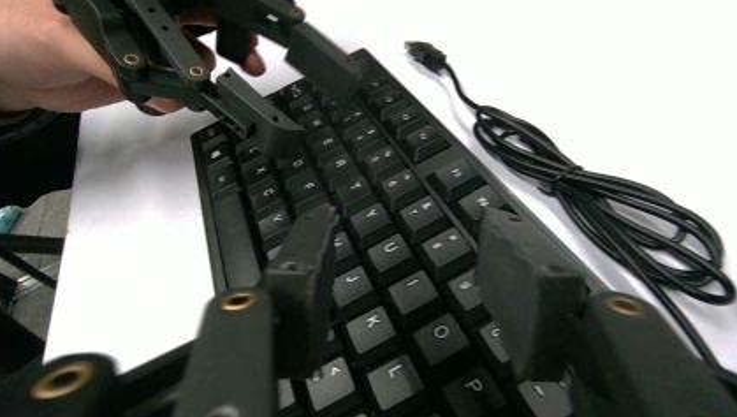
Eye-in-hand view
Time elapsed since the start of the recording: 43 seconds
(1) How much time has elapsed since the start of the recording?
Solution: A total of 43 seconds has elapsed since the start of the recording.
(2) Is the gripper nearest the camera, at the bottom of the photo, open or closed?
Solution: It is open.
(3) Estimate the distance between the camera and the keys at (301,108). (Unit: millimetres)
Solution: 225 millimetres
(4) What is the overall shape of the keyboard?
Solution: The keyboard has a long rectangular shape.
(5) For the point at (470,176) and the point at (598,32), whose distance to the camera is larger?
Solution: the point at (598,32)
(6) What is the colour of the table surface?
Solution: White.
